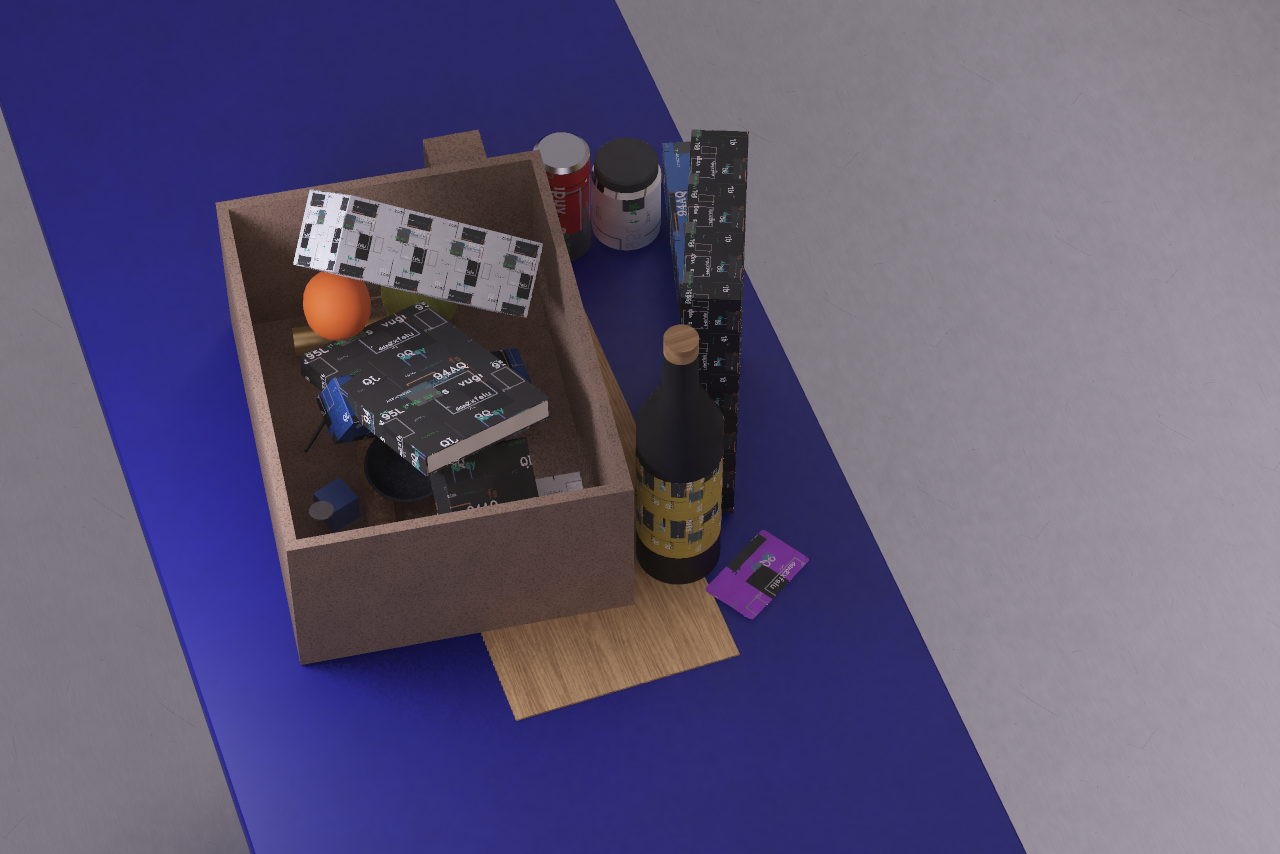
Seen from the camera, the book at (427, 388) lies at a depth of 10.9 feet.
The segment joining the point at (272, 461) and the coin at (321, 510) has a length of 0.5 feet.
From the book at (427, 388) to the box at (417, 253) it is 0.4 feet.
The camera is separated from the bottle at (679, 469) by 10.6 feet.
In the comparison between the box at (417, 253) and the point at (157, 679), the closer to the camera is the box at (417, 253).
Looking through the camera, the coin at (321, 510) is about 11.1 feet away.
